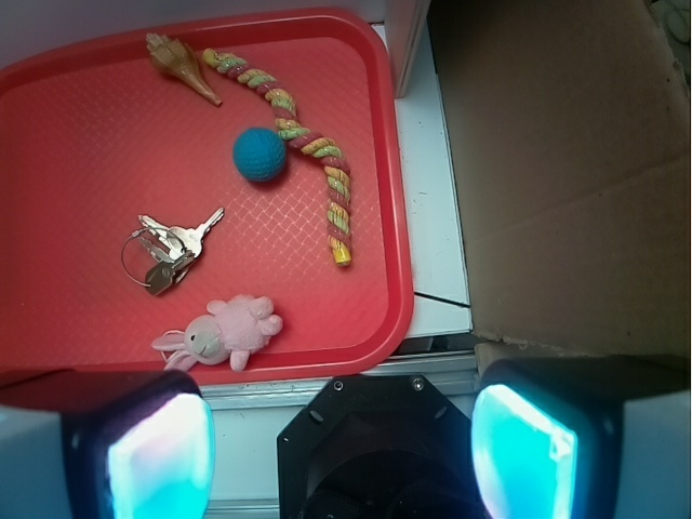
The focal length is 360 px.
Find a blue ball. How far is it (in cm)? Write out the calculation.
Location: (261, 154)
Edges: (259, 128), (259, 182)
Size in the image = 182 - 128 = 54 px
True size: about 4.0 cm
Distance from the camera = focal length * true size / size in the image = 360 * 4.0 / 54 = 26.7 cm
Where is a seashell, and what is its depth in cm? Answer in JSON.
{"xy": [182, 63], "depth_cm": 29.1}
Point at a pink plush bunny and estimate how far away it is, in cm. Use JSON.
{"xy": [227, 333], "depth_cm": 26.7}
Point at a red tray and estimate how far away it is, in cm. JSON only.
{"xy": [65, 162], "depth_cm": 30.5}
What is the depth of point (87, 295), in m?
0.295
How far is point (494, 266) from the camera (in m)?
0.236
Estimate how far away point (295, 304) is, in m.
0.289
